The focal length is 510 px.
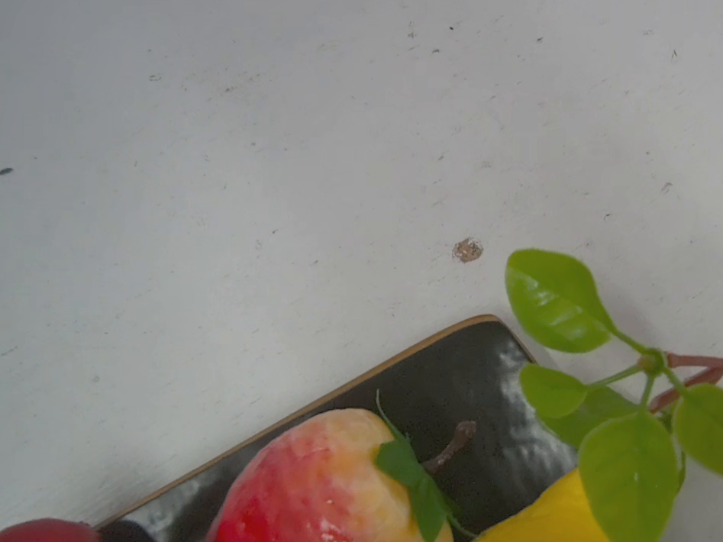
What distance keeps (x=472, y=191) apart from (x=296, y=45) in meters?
0.112

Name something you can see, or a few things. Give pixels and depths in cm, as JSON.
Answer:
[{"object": "plate", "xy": [450, 369], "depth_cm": 18.1}]

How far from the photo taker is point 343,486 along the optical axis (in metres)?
0.120

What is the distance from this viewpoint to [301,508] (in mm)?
120

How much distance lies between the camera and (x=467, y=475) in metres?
0.162

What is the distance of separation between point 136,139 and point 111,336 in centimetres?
8.7

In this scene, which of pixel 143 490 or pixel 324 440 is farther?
pixel 143 490

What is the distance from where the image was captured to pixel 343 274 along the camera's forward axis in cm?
20.9

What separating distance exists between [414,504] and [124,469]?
0.113 metres

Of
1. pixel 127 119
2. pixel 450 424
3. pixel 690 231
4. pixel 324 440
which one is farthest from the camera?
pixel 127 119

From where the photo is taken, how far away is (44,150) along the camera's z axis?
0.803ft

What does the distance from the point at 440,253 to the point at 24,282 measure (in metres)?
0.164

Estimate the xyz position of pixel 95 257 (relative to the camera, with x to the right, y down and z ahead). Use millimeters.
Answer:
(-105, -3, 219)

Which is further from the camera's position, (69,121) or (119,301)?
(69,121)

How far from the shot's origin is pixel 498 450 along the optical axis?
16.5cm

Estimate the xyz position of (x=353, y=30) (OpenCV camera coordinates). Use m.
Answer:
(-0.002, -0.108, 0.267)

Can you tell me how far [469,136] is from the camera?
0.770ft

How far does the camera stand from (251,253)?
0.216 meters
